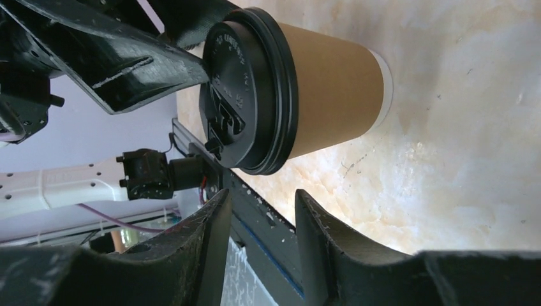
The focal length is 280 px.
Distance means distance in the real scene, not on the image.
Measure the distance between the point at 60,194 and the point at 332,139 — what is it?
17.38 inches

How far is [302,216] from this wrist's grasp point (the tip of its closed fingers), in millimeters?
39

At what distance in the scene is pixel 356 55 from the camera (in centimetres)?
16.4

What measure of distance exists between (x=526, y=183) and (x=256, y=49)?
137 mm

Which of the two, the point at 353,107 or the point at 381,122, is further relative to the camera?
the point at 381,122

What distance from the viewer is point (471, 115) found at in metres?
0.139

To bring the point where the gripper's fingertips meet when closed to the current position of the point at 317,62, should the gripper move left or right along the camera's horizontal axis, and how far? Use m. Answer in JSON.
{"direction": "right", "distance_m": 0.028}

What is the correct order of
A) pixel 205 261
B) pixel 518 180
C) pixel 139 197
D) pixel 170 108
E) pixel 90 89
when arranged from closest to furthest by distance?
pixel 205 261
pixel 518 180
pixel 90 89
pixel 139 197
pixel 170 108

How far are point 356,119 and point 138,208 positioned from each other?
78.8cm

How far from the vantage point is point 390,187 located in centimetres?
18.7

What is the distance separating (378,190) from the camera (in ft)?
0.644

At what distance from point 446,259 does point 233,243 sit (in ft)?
1.507

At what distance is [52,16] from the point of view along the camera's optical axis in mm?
144

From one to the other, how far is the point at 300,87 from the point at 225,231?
2.91 inches

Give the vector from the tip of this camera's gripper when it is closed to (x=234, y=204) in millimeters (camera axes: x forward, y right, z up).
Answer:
(299, -55, -60)

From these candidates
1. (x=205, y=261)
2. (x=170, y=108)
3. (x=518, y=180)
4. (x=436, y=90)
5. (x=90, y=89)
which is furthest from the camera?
(x=170, y=108)

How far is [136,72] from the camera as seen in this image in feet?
0.576

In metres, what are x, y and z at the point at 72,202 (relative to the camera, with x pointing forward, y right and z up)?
(0.430, -0.313, -0.075)

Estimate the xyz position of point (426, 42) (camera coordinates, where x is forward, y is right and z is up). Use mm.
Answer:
(154, 88, 63)

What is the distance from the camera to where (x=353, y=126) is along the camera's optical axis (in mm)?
168

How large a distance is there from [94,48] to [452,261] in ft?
0.677

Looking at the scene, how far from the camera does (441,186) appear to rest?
157 mm

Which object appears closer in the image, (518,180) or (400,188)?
(518,180)

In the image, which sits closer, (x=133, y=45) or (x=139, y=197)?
(x=133, y=45)

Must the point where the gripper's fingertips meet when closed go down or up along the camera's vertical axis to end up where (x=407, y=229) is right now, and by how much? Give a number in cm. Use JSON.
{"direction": "down", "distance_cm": 2.8}

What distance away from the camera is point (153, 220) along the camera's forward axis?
32.67 inches

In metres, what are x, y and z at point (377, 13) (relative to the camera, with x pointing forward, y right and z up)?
(0.178, 0.069, 0.092)
